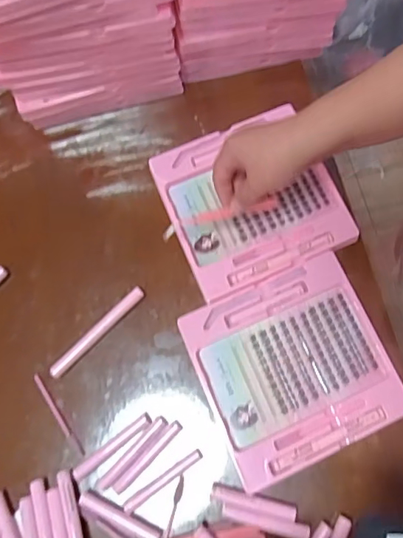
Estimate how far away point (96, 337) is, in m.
0.549
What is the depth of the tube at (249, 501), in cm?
50.1
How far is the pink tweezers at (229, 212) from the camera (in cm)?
54.9
